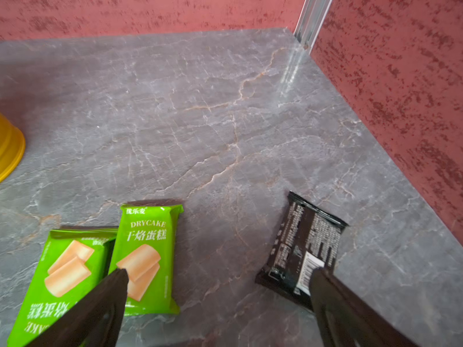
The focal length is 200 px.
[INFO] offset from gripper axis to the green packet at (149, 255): 4.9 cm left, then 2.7 cm down
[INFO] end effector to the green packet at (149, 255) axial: 3.8 cm
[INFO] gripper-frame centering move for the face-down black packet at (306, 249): 6.9 cm right, then 3.2 cm down
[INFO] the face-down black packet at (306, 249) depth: 15.2 cm
